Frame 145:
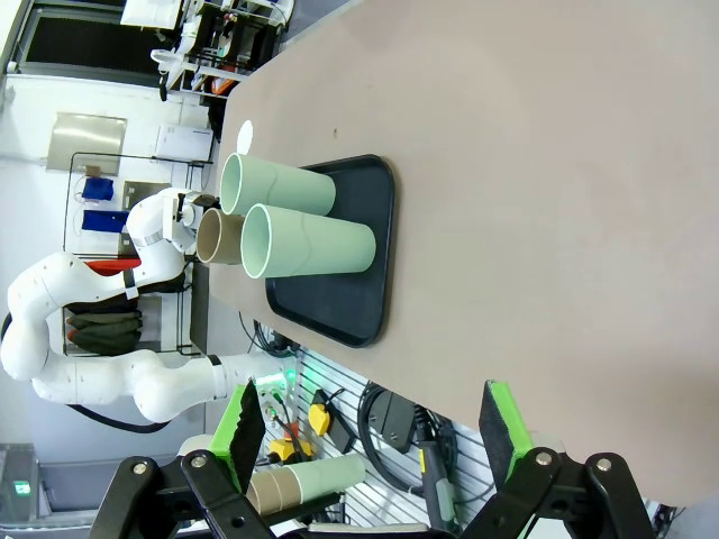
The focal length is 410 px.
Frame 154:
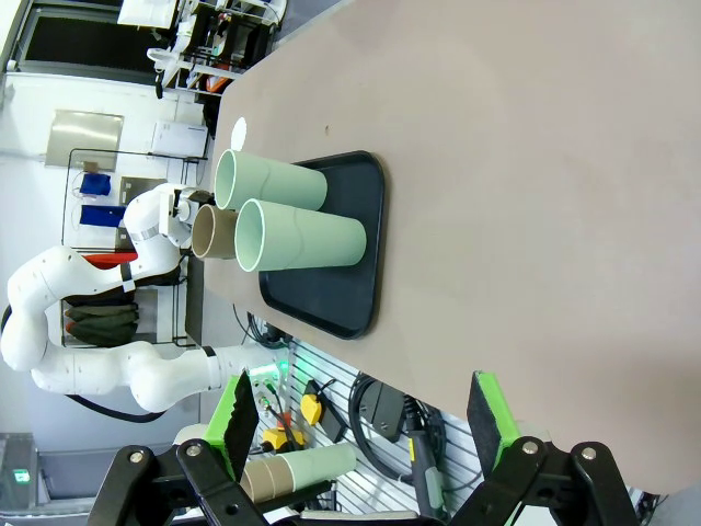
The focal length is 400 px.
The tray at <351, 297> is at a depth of 56.3 cm.
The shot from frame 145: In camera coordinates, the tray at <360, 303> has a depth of 56.3 cm.
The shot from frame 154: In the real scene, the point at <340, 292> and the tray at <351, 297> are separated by 2.9 cm, point to point.
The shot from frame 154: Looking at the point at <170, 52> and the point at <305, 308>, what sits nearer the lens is the point at <305, 308>.
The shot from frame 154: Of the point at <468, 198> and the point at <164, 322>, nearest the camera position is the point at <468, 198>.
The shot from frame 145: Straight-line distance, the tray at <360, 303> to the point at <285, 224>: 17.3 cm.
